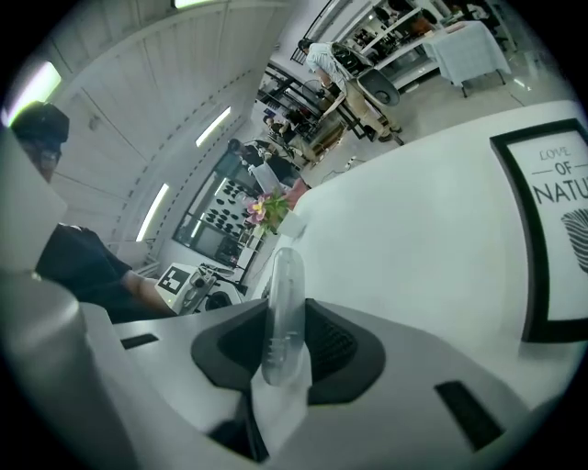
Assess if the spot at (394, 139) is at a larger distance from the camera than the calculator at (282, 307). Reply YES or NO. YES
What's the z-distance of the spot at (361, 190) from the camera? 275 mm
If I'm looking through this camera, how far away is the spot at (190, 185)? 3507 mm
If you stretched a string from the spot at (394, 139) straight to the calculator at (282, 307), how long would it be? 2136 mm
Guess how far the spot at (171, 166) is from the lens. 2278 mm
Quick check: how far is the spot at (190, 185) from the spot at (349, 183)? 4750 mm
